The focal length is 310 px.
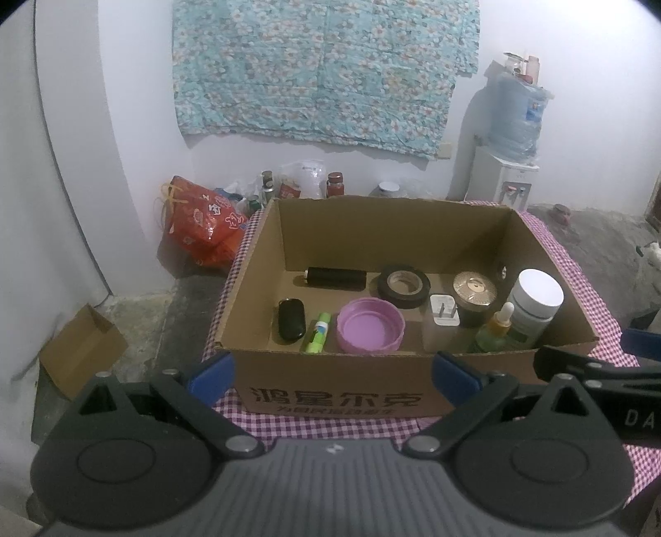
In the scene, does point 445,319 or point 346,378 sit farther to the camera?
point 445,319

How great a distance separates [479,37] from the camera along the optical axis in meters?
1.00

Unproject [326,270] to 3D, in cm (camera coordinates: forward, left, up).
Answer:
(39.2, 1.3, 1.2)

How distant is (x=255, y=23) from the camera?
0.93 m

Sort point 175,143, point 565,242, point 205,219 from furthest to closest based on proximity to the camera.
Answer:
point 565,242 → point 175,143 → point 205,219

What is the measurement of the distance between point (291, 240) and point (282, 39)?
1147 mm

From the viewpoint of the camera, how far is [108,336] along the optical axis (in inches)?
31.85

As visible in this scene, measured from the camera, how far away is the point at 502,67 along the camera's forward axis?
1078 millimetres

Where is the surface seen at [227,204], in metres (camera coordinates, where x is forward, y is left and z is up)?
(1.099, 0.414, 0.286)

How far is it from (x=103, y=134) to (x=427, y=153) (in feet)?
4.55

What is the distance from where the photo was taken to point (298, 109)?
122.0 centimetres

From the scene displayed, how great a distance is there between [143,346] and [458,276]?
0.99 meters

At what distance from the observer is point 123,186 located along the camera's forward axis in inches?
30.82

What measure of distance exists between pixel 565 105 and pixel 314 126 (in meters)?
1.43

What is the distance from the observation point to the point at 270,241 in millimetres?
338

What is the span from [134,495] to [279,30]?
144.0cm

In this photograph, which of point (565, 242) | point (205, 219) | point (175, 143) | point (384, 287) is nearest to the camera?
point (384, 287)

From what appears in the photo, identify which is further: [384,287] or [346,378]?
[384,287]

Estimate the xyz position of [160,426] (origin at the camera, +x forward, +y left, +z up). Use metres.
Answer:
(0.059, 0.041, -0.035)

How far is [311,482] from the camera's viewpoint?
48 mm

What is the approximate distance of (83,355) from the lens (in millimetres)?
783

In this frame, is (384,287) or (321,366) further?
(384,287)

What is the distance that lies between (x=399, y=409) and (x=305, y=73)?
4.379ft
